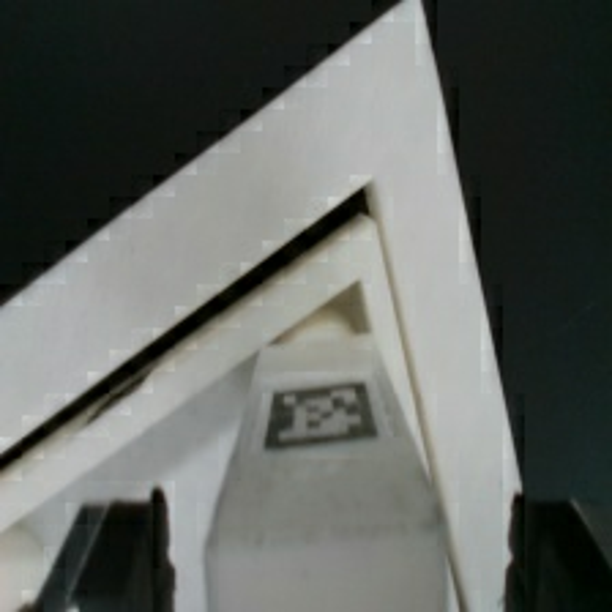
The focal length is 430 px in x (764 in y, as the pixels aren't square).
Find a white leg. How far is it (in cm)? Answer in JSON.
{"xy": [323, 452], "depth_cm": 7.3}
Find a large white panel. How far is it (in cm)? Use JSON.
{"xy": [165, 315], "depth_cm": 11.1}
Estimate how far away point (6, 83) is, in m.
0.132
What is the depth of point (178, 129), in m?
0.134
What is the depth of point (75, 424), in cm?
11.6
